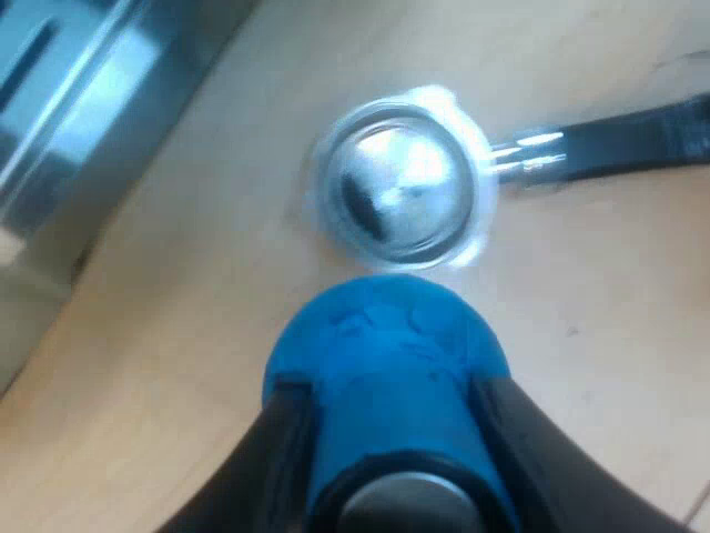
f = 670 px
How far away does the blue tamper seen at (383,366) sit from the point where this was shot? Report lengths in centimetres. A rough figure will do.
about 11 centimetres
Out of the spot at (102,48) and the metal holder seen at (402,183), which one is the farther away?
the metal holder seen at (402,183)
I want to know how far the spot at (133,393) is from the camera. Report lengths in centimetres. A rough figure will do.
about 25 centimetres
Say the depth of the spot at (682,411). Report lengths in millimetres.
about 273 millimetres
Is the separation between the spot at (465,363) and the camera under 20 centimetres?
yes
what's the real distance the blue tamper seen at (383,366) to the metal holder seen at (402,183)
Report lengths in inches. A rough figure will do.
about 6 inches
